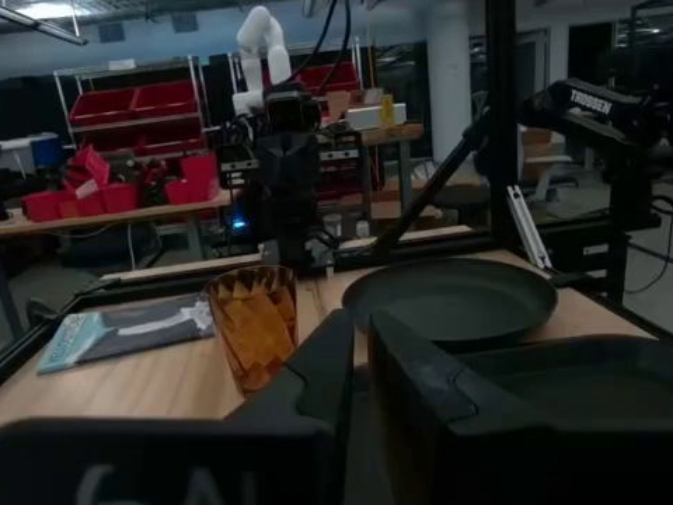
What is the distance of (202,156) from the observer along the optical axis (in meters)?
2.169

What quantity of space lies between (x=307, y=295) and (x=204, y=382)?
24.2 cm

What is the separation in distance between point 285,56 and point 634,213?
1.768 m

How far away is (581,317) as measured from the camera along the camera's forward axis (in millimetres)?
525

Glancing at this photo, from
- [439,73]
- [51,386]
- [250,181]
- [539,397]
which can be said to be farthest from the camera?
[439,73]

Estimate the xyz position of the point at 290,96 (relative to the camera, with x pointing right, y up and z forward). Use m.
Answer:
(-0.062, 0.212, 0.617)

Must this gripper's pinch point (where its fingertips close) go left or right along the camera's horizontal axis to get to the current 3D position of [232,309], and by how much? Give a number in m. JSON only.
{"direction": "left", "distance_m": 0.105}

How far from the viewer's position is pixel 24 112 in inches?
176.19

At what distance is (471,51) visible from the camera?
16.400 ft

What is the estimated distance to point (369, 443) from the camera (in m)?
0.360

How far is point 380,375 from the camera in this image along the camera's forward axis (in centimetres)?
9.3

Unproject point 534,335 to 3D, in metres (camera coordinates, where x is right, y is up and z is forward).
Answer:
(0.215, -0.091, 0.496)

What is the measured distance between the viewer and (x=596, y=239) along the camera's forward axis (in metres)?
0.785

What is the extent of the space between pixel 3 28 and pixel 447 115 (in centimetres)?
462.9

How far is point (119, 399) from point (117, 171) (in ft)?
7.086

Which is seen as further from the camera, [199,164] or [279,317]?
[199,164]

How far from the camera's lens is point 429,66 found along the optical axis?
196.38 inches

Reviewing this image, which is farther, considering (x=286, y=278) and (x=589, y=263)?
(x=589, y=263)

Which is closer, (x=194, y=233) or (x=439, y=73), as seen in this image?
(x=194, y=233)

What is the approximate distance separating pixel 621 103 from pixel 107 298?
2.891ft

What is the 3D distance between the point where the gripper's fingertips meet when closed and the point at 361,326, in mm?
456

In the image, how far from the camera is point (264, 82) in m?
2.267

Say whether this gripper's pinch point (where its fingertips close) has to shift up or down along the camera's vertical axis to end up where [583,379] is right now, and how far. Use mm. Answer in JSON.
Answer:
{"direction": "down", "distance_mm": 96}

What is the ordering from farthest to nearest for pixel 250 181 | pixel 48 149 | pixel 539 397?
pixel 48 149
pixel 250 181
pixel 539 397

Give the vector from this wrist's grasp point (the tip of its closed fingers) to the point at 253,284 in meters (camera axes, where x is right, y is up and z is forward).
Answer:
(-0.094, -0.013, 0.357)

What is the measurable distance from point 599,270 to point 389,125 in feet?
5.069

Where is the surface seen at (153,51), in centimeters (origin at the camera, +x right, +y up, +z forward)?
(-186.2, 204.5, 456.2)
